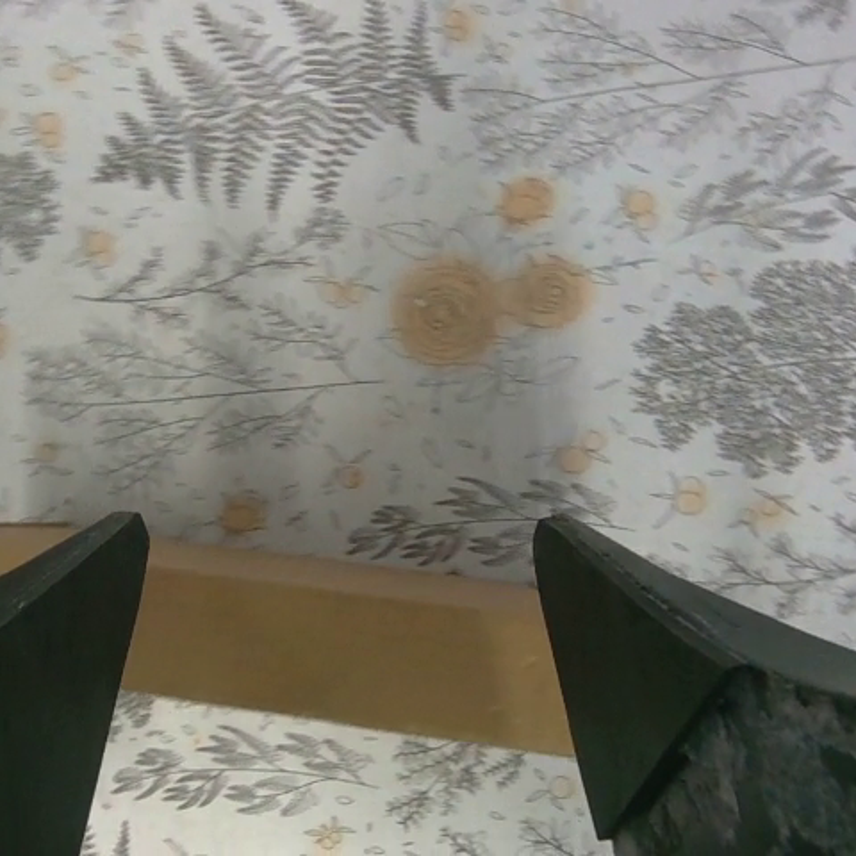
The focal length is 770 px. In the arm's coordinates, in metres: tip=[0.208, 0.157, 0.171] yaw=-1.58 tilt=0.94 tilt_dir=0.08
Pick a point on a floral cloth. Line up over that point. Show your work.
Floral cloth: at (370, 277)
Spot straight below the gripper: (396, 505)
Gap right in the picture ≈ -0.010 m
Gap up in the picture ≈ 0.094 m
Picture right, in the arm's axes = (cos(yaw), sin(yaw)) = (cos(-1.58), sin(-1.58)) = (-0.009, -1.000)
Picture up, in the arm's axes = (-sin(yaw), cos(yaw)) = (1.000, -0.009)
Move = gap right × picture right + gap up × picture up = -0.010 × (-0.009, -1.000) + 0.094 × (1.000, -0.009) = (0.094, 0.009) m
Goal = tip + move = (0.208, 0.157) + (0.094, 0.009) = (0.302, 0.166) m
Distance to move = √(0.094² + 0.009²) = 0.094 m
Lined up before moving (within 0.02 m)? 0.094 ≥ 0.02, so no
